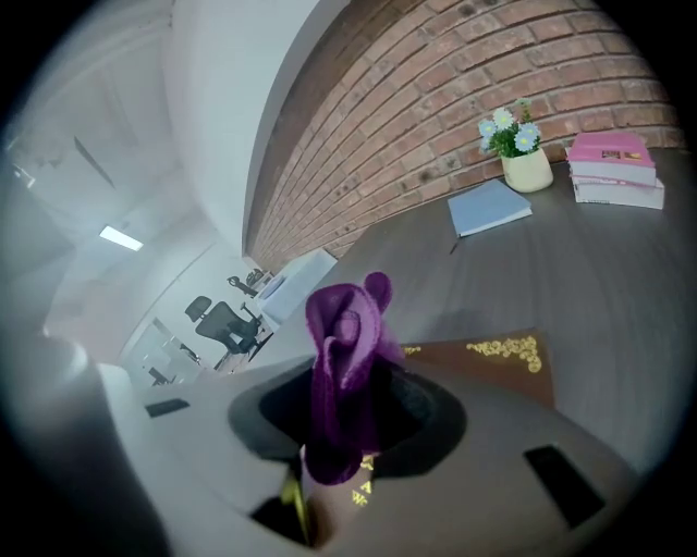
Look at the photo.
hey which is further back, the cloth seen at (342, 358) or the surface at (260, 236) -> surface at (260, 236)
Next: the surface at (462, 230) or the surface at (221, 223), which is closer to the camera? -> surface at (462, 230)
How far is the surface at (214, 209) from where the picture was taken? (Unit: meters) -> 2.08
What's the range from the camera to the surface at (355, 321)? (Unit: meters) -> 0.09
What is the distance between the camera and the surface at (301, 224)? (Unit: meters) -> 1.17
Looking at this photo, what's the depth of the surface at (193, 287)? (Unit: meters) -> 2.84
